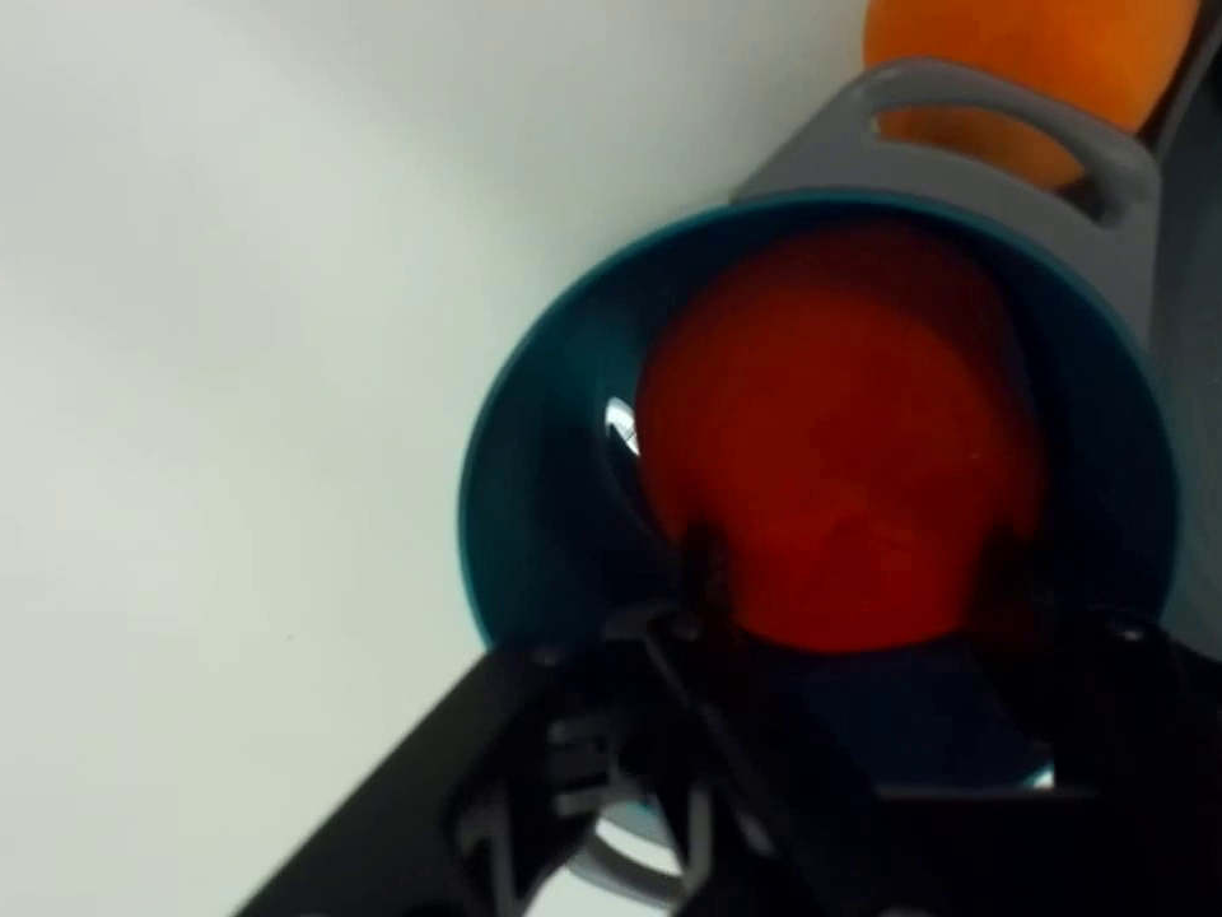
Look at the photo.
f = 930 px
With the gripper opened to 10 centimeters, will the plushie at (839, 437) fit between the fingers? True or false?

True.

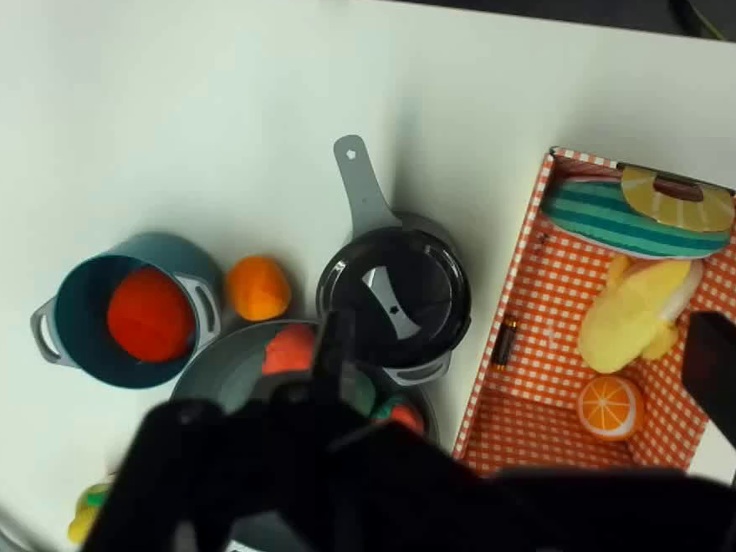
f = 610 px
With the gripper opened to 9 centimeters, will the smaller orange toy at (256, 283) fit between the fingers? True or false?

True.

